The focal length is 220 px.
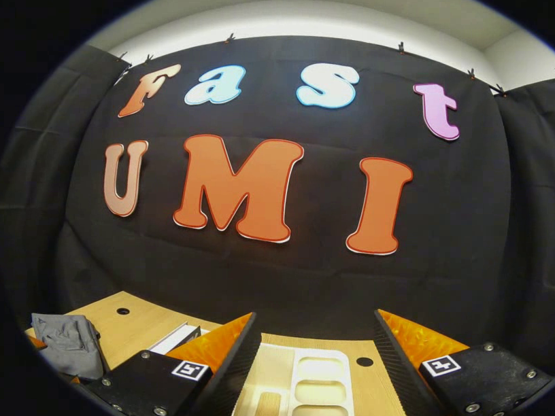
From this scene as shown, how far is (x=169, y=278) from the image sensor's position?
0.68 meters

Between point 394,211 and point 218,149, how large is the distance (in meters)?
0.56

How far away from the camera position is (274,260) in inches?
24.35

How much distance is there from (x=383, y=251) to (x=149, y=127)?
3.140 feet

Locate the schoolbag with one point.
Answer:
(71, 346)

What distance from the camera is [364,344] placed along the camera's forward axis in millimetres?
545

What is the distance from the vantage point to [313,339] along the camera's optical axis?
23.74 inches

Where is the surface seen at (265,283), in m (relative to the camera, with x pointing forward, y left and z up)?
(0.627, 0.042, -0.260)

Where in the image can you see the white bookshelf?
[309, 395]

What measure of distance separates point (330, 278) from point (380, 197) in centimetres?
30.7

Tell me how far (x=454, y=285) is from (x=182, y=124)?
1.13m

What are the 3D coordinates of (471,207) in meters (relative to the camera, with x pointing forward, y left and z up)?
(0.512, -0.639, 0.019)

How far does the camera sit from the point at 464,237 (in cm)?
51.5

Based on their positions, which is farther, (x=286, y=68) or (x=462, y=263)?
(x=286, y=68)

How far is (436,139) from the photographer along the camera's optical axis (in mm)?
537

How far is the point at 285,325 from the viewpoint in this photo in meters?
0.63

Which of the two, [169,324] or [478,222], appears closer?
[478,222]

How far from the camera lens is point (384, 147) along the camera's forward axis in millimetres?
564
